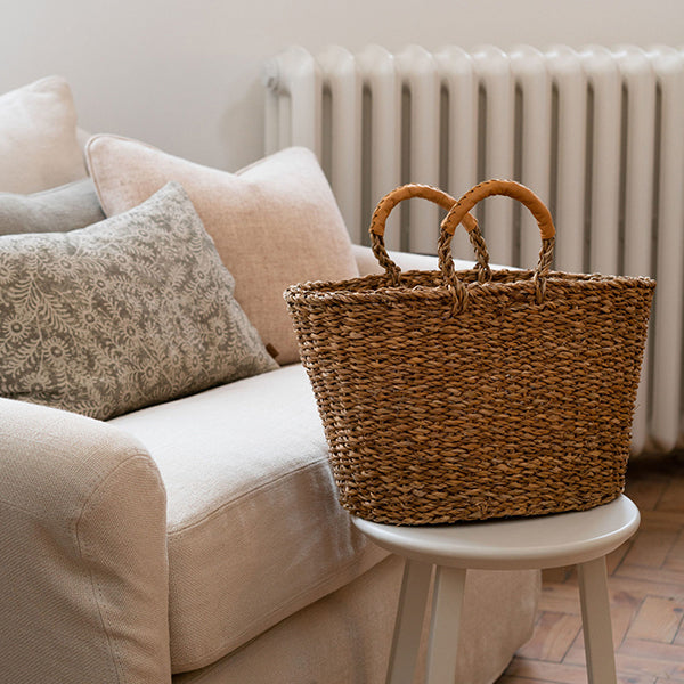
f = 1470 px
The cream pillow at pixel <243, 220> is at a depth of 2.40m.
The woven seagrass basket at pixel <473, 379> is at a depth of 1.59m.
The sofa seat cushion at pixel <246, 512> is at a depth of 1.70m.
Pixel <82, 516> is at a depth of 1.47m.
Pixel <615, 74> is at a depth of 3.11m.
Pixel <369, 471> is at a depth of 1.64m.
